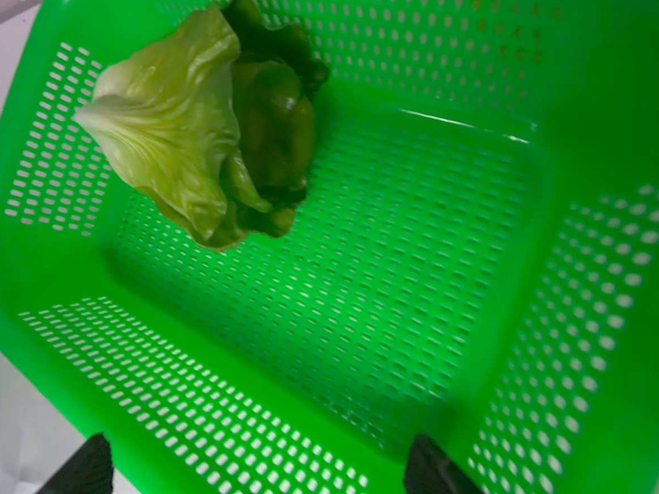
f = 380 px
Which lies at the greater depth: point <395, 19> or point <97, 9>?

Point <97, 9>

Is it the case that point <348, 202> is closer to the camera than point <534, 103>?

No

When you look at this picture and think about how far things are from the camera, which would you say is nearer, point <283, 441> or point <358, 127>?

Point <283, 441>

